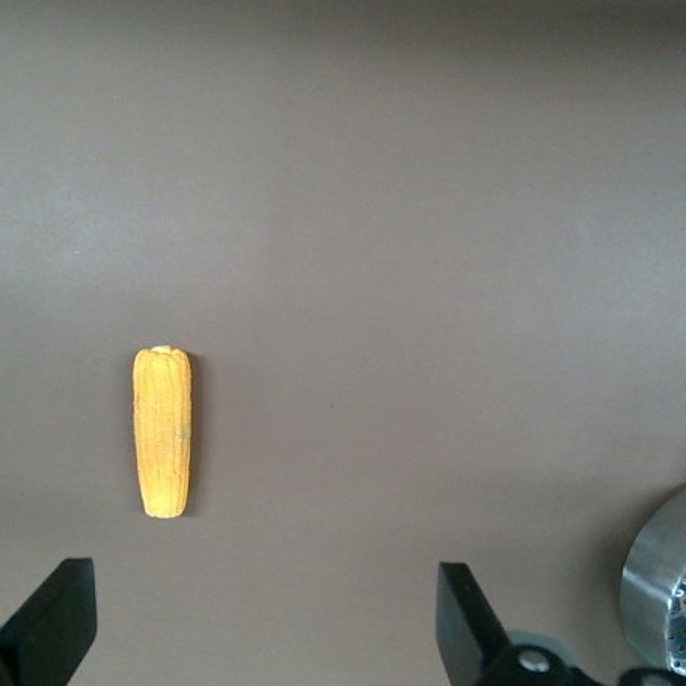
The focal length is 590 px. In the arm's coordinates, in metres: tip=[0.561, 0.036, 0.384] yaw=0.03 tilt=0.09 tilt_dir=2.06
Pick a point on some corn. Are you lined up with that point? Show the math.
Corn: at (160, 370)
Where the gripper would land: (311, 413)
Gap right in the picture ~ -0.130 m
Gap up in the picture ~ 0.044 m
Picture right, in the arm's axes = (cos(yaw), sin(yaw)) = (cos(0.03), sin(0.03)) = (1.000, 0.030)
Picture up, in the arm's axes = (-sin(yaw), cos(yaw)) = (-0.030, 1.000)
Move = gap right * picture right + gap up * picture up = -0.130 * (1.000, 0.030) + 0.044 * (-0.030, 1.000) = (-0.131, 0.040) m
Target = tip + move = (0.561, 0.036) + (-0.131, 0.040) = (0.430, 0.076) m
Length of the move = sqrt((-0.131)**2 + 0.040**2) = 0.137 m
Lined up (within 0.02 m)? 0.137 >= 0.02, so no
